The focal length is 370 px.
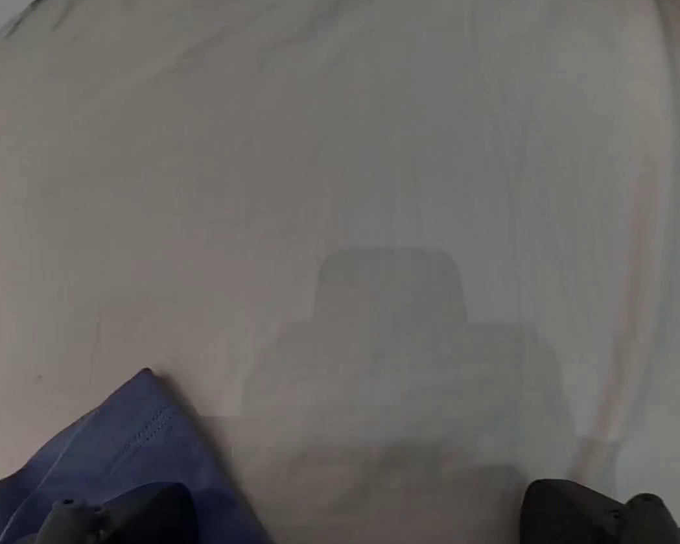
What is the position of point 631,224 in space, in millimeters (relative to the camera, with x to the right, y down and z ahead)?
(108, -22, 109)

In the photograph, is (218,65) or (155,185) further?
(218,65)

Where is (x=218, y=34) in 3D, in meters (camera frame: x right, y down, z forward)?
(-0.075, -0.148, 0.192)

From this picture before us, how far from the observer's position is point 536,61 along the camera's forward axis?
15.7 cm

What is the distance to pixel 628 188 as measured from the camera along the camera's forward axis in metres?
0.116

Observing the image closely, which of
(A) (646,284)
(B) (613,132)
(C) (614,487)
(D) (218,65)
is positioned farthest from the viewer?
(D) (218,65)

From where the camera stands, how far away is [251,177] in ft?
0.424

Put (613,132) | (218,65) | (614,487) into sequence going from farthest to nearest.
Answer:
(218,65)
(613,132)
(614,487)

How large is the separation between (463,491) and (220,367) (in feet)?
0.244

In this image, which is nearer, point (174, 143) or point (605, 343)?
point (605, 343)

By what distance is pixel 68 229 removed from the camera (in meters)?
0.130

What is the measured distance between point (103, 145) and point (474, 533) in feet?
0.706

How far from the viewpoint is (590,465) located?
7.6cm

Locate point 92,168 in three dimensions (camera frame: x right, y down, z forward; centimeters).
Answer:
(-11.6, -5.2, 14.6)

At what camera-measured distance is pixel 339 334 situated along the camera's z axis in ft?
0.327

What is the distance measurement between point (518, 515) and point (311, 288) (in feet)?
0.283

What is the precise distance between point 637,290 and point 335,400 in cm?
10.6

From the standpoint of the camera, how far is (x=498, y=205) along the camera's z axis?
115 mm

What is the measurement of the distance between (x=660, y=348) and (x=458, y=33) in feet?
0.593

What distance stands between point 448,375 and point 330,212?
0.204ft

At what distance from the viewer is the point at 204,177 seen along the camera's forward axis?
13.2 cm

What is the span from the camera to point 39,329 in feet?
0.361

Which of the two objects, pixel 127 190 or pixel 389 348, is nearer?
pixel 389 348
